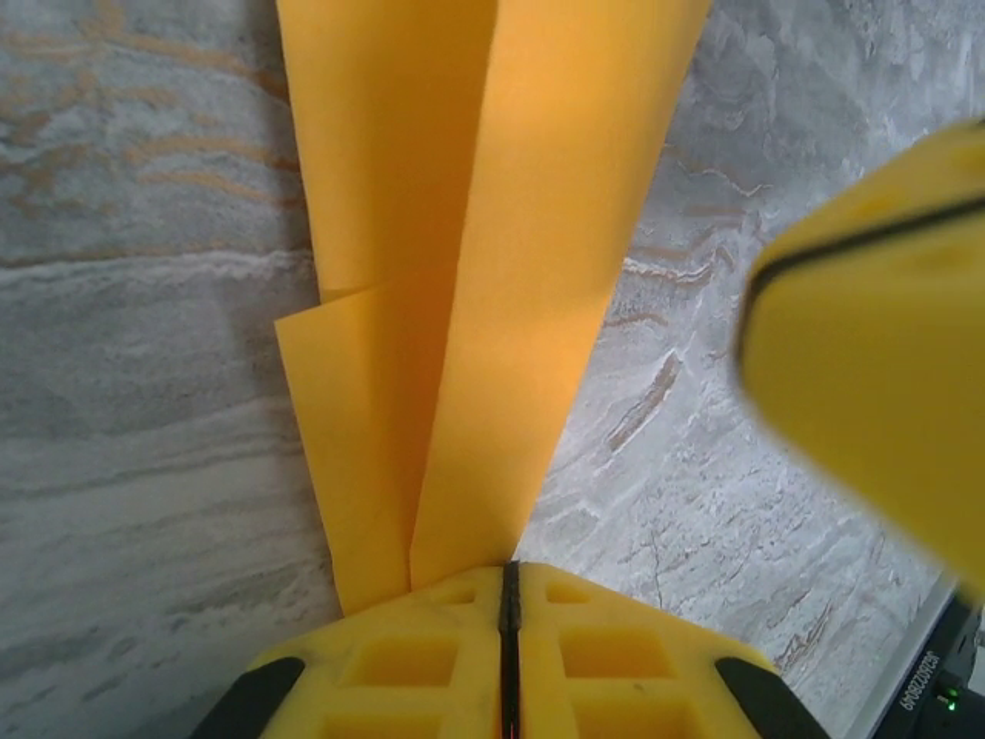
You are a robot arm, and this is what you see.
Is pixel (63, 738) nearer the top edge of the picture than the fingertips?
No.
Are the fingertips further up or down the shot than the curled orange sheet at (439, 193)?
The fingertips are further down in the shot.
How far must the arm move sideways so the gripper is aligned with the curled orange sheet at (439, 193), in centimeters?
Something like 0.8 cm left.
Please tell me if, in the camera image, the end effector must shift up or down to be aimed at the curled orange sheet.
The answer is up.
